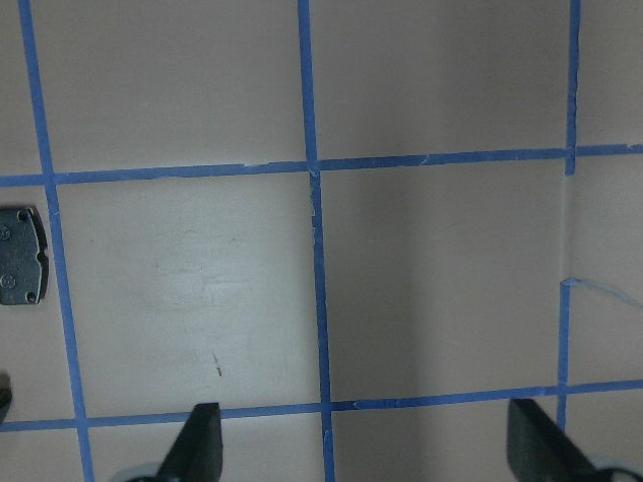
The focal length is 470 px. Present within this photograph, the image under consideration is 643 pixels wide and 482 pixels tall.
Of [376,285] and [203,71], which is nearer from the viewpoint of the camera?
[203,71]

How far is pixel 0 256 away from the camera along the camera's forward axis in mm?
427

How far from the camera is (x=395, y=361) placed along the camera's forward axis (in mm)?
467

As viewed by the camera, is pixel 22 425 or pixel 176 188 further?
pixel 22 425

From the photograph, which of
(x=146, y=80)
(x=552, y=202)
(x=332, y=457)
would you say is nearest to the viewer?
(x=146, y=80)

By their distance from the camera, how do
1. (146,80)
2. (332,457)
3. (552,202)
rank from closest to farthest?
(146,80) < (552,202) < (332,457)

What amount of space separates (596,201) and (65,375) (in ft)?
1.768

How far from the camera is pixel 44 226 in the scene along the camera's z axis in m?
0.434

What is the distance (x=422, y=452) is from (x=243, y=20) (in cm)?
45.0

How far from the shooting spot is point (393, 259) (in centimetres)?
45.1

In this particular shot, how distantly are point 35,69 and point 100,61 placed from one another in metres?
0.057

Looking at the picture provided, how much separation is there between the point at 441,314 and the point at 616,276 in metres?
0.177

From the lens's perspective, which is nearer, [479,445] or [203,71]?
[203,71]

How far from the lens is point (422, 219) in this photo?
446 mm

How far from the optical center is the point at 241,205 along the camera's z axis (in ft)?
1.436

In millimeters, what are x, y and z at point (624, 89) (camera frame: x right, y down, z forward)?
(280, -140, 433)

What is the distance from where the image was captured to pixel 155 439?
18.54 inches

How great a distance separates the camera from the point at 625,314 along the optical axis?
46.8 centimetres

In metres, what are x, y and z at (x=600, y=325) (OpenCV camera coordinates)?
(0.280, 0.084, 0.469)

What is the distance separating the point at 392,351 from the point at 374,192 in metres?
0.159

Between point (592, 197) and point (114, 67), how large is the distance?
0.456 m

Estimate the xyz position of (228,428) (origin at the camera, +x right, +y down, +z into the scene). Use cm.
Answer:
(-9.4, 18.8, 47.2)

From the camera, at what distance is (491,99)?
430 millimetres
